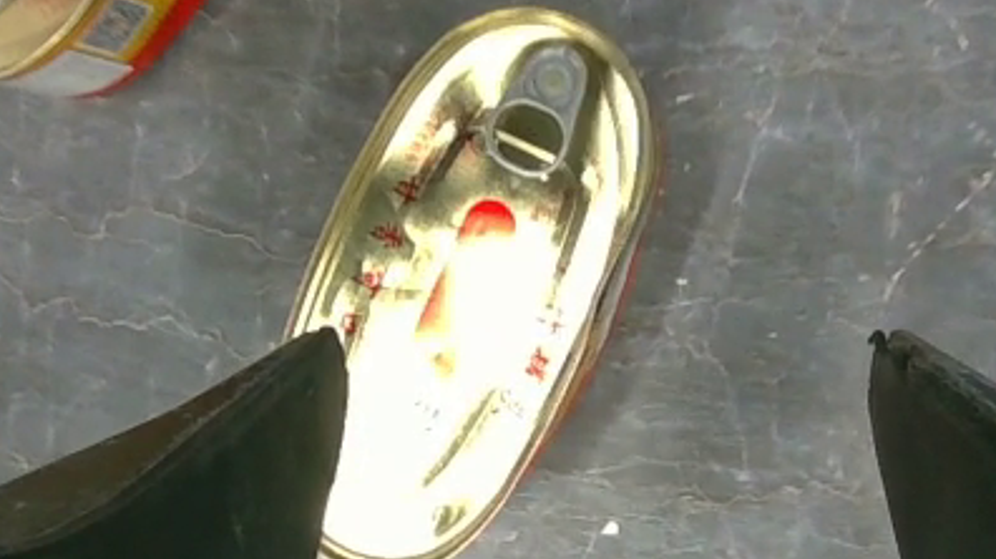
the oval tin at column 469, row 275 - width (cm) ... 7.5
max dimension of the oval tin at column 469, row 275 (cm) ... 14.5
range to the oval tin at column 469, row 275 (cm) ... 24.4
